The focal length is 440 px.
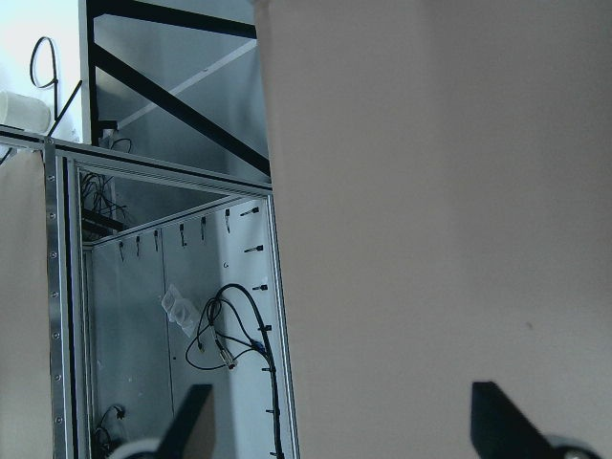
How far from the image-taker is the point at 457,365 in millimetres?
313

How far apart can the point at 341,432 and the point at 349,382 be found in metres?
0.042

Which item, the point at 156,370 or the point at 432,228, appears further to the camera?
the point at 156,370

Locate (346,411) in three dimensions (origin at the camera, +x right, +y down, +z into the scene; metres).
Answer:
(0.033, 0.145, 0.360)

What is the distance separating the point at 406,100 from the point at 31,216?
588 mm

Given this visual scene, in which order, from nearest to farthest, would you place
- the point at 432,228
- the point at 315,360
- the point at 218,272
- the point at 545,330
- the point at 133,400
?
the point at 545,330
the point at 432,228
the point at 315,360
the point at 218,272
the point at 133,400

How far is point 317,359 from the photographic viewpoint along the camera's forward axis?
0.376m

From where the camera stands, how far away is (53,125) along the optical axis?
0.778 m

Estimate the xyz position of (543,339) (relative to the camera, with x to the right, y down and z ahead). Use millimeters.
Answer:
(151, 69, 283)

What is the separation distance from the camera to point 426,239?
0.328 m

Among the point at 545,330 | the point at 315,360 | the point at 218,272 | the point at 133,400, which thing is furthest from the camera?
the point at 133,400

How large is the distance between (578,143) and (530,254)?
7.5cm

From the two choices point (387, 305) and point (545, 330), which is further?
point (387, 305)

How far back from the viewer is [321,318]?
0.375m

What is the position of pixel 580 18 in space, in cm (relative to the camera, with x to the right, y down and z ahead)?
(17.2, -13.4, 27.7)

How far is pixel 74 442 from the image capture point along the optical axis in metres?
0.606

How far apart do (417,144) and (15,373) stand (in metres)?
0.673

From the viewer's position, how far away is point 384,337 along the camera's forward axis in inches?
13.51

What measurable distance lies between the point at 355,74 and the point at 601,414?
0.962 feet

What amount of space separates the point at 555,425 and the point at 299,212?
0.240 m

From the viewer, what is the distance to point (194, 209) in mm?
1075

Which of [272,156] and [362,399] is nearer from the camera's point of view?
[362,399]

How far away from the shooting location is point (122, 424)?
1.185 meters
